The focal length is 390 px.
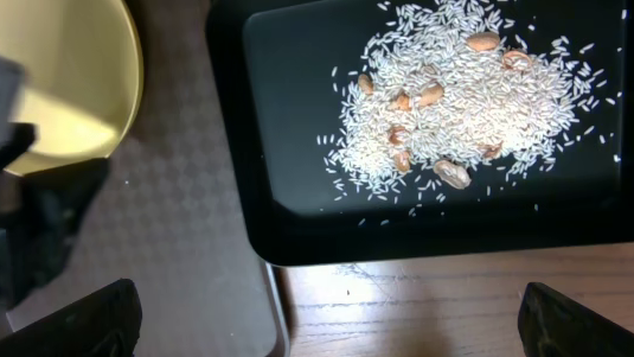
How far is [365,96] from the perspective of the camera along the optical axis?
0.270 m

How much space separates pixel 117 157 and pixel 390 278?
0.243 meters

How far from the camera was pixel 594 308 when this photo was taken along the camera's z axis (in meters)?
0.290

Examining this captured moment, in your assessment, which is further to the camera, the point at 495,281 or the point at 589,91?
the point at 495,281

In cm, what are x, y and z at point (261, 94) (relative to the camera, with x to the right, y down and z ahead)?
(-4.1, -6.2, 28.4)

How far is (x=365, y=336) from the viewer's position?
0.329 metres

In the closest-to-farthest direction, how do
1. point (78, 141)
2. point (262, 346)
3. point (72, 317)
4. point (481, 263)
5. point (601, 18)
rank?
point (72, 317)
point (601, 18)
point (481, 263)
point (78, 141)
point (262, 346)

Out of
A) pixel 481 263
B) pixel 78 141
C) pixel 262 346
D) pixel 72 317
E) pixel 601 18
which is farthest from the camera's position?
pixel 262 346

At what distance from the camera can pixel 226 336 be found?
34.7cm

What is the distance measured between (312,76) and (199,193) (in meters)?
0.131

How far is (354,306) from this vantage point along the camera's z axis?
0.323m

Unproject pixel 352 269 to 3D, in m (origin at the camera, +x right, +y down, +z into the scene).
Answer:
(0.029, 0.074, 0.314)

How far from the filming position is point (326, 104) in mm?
277

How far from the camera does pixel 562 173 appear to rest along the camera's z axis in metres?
0.264

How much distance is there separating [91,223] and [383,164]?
25.6cm

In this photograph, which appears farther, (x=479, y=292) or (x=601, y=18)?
(x=479, y=292)

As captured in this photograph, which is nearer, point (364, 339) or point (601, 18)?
point (601, 18)

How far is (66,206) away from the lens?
8.47 inches

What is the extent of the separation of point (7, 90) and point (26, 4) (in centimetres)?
16.9

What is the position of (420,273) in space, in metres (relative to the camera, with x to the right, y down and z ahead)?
(0.082, 0.075, 0.305)

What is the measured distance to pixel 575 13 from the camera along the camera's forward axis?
236mm

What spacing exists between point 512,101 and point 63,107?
340 mm

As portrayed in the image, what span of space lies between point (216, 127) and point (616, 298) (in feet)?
1.084
